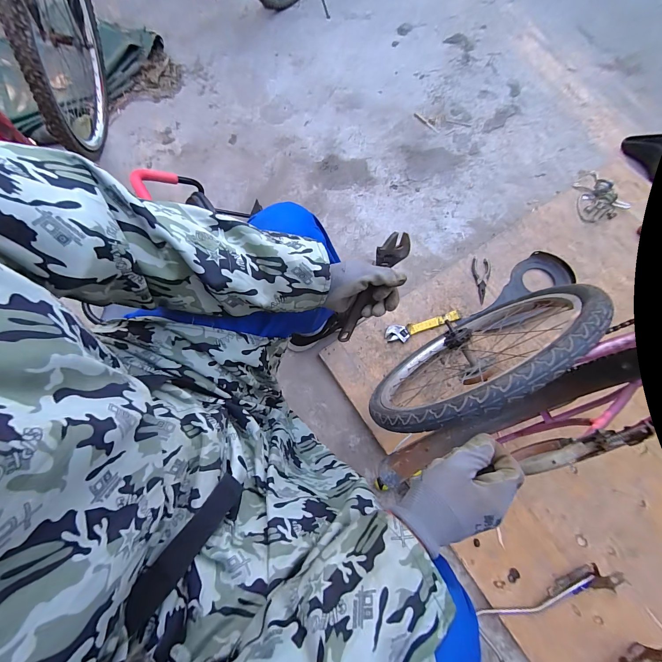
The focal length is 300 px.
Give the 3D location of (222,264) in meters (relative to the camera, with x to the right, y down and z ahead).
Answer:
(-0.127, -0.077, 0.356)

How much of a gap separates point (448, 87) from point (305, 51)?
2.019 feet

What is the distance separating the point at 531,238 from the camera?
3.266 ft

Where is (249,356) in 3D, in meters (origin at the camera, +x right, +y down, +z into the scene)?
(-0.126, 0.040, 0.473)

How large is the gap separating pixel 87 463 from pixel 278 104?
1.41 m

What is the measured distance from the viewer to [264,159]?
113.0 cm

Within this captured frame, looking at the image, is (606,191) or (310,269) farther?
(606,191)

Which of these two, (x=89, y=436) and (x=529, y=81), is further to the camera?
(x=529, y=81)

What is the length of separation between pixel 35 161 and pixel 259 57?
4.556 feet

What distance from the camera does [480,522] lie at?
0.961ft

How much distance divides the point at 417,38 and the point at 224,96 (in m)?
0.90

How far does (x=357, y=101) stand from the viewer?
120.9 centimetres

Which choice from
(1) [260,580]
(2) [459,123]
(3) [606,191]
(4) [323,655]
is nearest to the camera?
(4) [323,655]

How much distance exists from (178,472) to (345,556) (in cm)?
18.7

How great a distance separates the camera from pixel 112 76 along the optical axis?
1.21 m

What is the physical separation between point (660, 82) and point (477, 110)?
75.3 cm

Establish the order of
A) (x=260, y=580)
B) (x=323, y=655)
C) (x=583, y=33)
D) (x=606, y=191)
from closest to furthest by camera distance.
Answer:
(x=323, y=655)
(x=260, y=580)
(x=606, y=191)
(x=583, y=33)

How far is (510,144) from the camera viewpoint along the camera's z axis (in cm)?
114.0

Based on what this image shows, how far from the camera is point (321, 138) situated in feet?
3.81

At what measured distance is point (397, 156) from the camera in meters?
1.13

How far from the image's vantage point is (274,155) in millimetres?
1139

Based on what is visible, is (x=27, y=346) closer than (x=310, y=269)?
Yes

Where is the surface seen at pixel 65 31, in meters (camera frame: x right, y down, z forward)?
(-0.760, -0.857, 0.872)
